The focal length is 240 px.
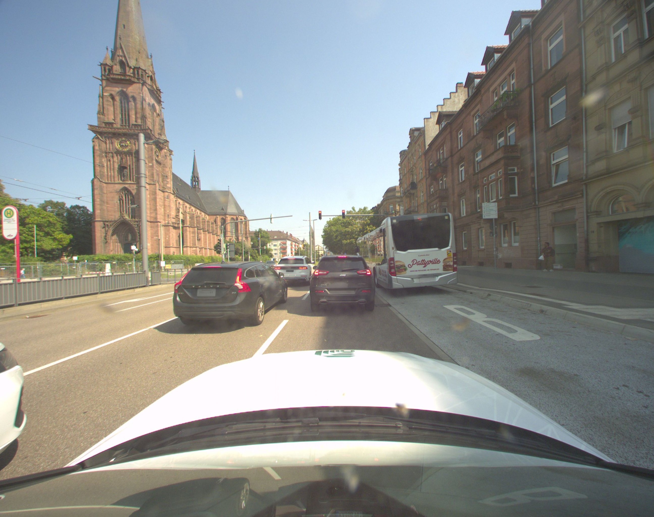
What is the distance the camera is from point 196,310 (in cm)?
507

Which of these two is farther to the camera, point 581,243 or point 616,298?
point 581,243

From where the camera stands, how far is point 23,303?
8.53 meters

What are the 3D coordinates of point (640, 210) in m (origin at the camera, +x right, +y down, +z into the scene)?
(13.51, -2.01, 10.71)

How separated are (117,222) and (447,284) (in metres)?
71.7

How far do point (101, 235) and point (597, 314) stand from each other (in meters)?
76.2

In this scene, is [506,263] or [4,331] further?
[506,263]

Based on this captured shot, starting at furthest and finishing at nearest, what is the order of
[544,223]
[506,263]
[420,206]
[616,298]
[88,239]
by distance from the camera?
[88,239] > [420,206] > [506,263] > [544,223] > [616,298]

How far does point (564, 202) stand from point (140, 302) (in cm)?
2227

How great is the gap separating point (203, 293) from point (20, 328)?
18.2 feet

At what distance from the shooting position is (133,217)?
58.9 metres

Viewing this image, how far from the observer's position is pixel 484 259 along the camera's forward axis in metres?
22.0

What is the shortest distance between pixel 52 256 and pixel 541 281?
318 feet

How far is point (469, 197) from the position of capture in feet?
79.5

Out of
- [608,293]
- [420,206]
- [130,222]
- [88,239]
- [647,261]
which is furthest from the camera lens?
[88,239]

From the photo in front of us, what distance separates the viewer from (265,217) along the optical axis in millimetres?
23773

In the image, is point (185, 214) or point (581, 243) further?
point (185, 214)

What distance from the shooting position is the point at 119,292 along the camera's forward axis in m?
12.2

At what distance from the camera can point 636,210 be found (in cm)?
1083

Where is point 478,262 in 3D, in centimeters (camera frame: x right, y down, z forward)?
(1382, 50, 2311)

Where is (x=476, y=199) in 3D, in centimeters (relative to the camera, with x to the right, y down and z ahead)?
(1371, -537, 2315)

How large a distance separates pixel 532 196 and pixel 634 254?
6036mm

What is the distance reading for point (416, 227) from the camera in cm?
875
